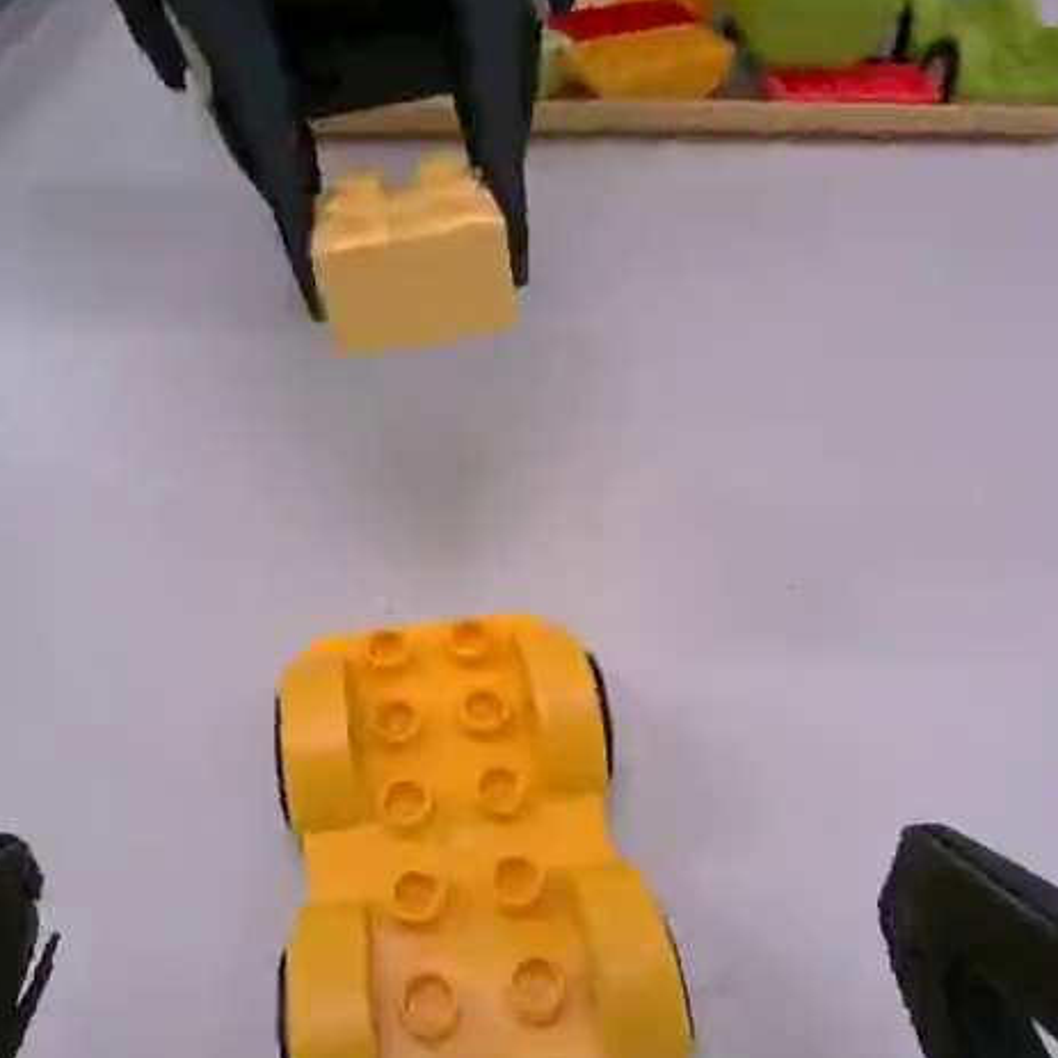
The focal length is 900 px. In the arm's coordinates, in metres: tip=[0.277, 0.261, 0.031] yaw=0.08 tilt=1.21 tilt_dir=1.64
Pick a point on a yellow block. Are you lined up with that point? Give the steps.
Yellow block: pixel (414, 273)
Spot straight below the gripper: (463, 1018)
Gap right in the picture ≈ -0.008 m
Gap up in the picture ≈ 0.094 m
Picture right, in the arm's axes = (cos(yaw), sin(yaw)) = (cos(0.08), sin(0.08)) = (0.997, 0.080)
Picture up, in the arm's axes = (-sin(yaw), cos(yaw)) = (-0.080, 0.997)
Move = gap right · picture right + gap up · picture up = -0.008 · (0.997, 0.080) + 0.094 · (-0.080, 0.997) = (-0.015, 0.093) m
New position = tip + move = (0.277, 0.261) + (-0.015, 0.093) = (0.262, 0.354) m
Length of the move = √((-0.015)² + 0.093²) = 0.094 m
Lined up (within 0.02 m)? 0.094 ≥ 0.02, so no
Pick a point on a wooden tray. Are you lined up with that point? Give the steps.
Wooden tray: pixel (860, 124)
Spot straight below the gripper: (463, 1018)
Gap right in the picture ≈ 0.164 m
Gap up in the picture ≈ 0.335 m
Picture right, in the arm's axes = (cos(yaw), sin(yaw)) = (cos(0.08), sin(0.08)) = (0.997, 0.080)
Picture up, in the arm's axes = (-sin(yaw), cos(yaw)) = (-0.080, 0.997)
Move = gap right · picture right + gap up · picture up = 0.164 · (0.997, 0.080) + 0.335 · (-0.080, 0.997) = (0.137, 0.347) m
New position = tip + move = (0.277, 0.261) + (0.137, 0.347) = (0.414, 0.608) m
Length of the move = √(0.137² + 0.347²) = 0.373 m
Lined up (within 0.02 m)? 0.373 ≥ 0.02, so no
